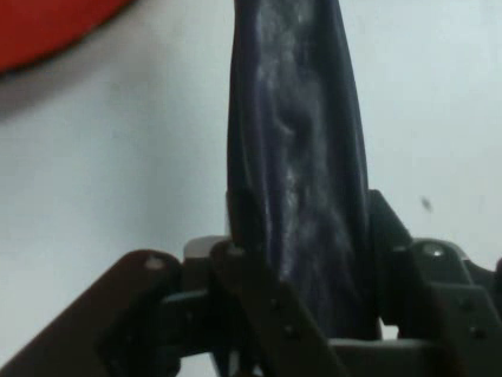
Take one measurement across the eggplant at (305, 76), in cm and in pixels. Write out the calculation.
Real size ~ 3.0 cm
Edges: (231, 83), (352, 73)
Size in the image = sqrt((352 - 231)**2 + (83 - 73)**2) = 121 px
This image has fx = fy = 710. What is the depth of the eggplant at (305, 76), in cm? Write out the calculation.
Depth = focal length * real size / size in the image = 710 * 3.0 / 121 = 17.6 cm
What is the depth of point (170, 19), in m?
0.329
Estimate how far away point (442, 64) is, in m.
0.317
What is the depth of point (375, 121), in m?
0.312
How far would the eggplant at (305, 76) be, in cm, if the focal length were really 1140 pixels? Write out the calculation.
Depth = focal length * real size / size in the image = 1140 * 3.0 / 121 = 28.3 cm
